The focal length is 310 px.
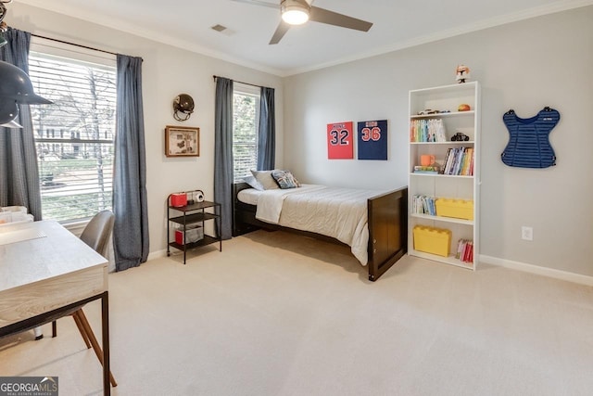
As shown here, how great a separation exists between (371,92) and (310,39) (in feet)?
3.48

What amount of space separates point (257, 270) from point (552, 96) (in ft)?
10.8

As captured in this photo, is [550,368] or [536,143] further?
[536,143]

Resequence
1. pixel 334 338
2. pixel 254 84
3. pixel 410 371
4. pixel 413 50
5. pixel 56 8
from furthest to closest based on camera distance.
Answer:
1. pixel 254 84
2. pixel 413 50
3. pixel 56 8
4. pixel 334 338
5. pixel 410 371

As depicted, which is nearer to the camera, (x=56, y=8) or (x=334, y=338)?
(x=334, y=338)

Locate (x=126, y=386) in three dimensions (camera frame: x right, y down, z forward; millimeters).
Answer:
(-900, 995, 1632)

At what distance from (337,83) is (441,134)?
5.82ft

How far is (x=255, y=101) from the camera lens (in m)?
4.70

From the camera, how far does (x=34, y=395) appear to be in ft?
5.24

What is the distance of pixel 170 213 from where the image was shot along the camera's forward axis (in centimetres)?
374

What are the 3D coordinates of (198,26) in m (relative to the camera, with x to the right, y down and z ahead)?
(-1.02, -1.79, 3.22)

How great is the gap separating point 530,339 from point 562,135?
1958 mm

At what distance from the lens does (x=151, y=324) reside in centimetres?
223

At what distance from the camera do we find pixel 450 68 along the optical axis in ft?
11.2

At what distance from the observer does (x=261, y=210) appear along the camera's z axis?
3971mm

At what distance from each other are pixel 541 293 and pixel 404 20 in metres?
2.82

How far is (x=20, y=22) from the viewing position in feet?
8.50

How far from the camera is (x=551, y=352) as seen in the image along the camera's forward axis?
1886 millimetres

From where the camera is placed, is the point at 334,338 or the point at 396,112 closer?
the point at 334,338

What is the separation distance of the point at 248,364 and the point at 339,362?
53 cm

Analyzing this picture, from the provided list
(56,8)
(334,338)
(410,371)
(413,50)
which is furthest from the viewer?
(413,50)

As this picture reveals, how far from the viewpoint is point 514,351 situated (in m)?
1.91

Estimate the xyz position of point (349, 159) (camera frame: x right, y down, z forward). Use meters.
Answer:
(0.76, -0.56, 4.40)
